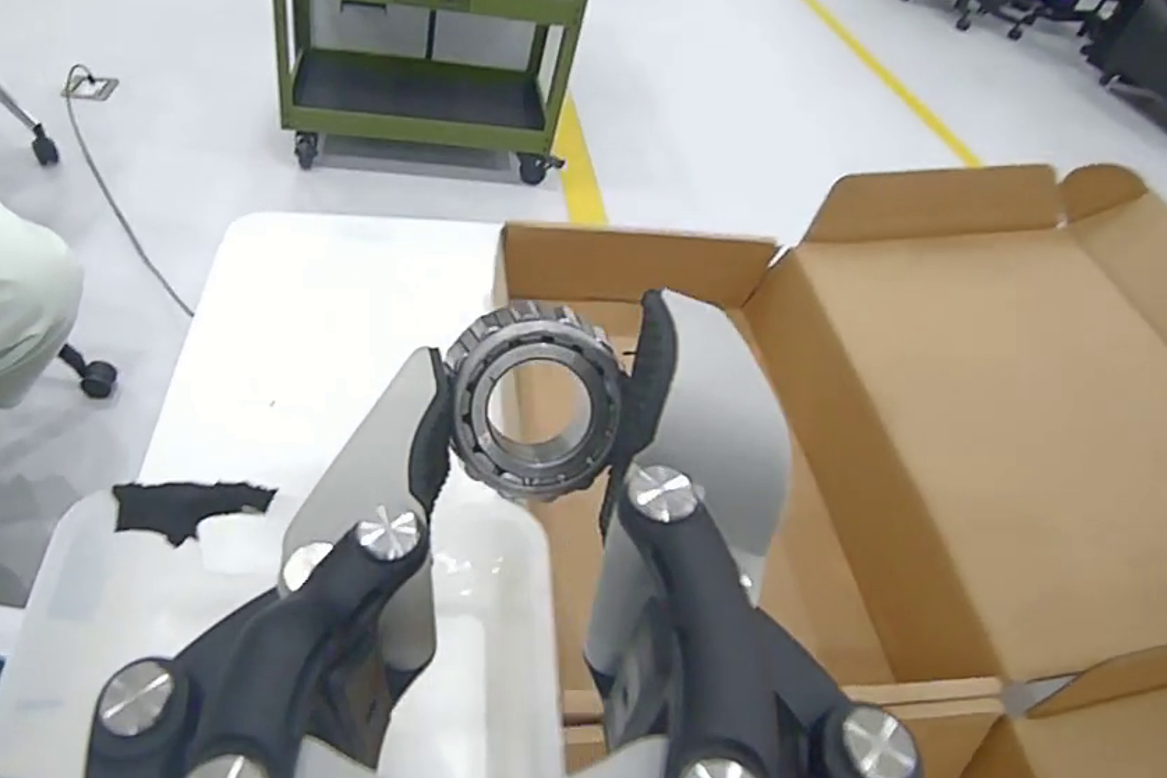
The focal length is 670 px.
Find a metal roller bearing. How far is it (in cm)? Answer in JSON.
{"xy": [522, 333], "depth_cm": 12.7}
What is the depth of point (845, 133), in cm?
207.2
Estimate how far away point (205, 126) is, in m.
1.628
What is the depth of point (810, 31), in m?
2.592
